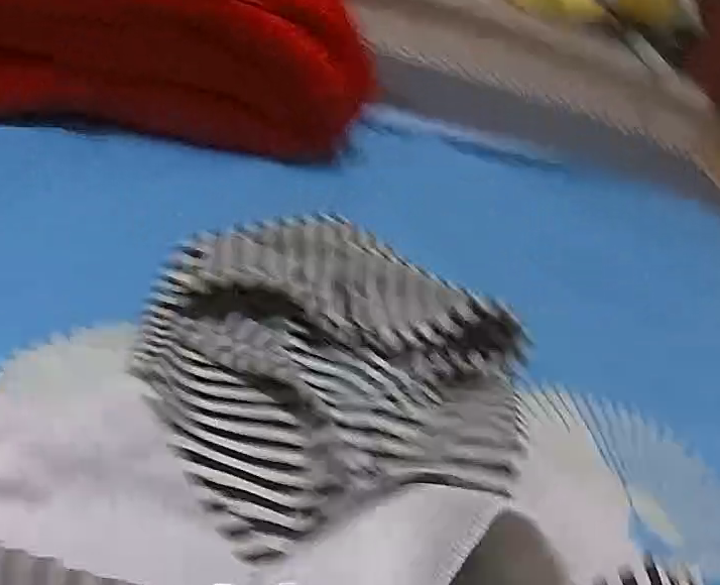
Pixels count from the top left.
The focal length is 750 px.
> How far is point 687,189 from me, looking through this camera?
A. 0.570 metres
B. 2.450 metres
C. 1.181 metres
C. 1.181 metres
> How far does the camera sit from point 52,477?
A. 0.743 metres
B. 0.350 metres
B. 0.350 metres
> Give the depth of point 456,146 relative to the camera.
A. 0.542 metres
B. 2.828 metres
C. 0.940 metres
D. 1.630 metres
C. 0.940 metres
